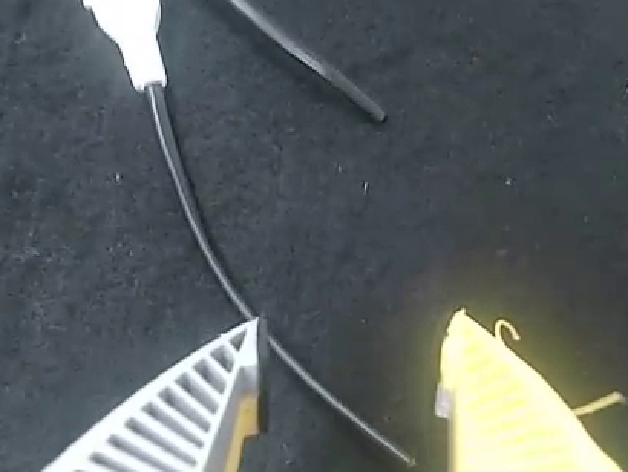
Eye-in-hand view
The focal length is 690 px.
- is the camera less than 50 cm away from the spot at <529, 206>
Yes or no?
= Yes
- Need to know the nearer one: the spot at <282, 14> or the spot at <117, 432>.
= spot at <117, 432>
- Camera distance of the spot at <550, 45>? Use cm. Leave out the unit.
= 23.1
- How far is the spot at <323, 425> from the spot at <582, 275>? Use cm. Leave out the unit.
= 8.7
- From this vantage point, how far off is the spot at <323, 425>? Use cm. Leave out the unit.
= 17.3
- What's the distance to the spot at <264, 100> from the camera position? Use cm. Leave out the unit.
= 20.8
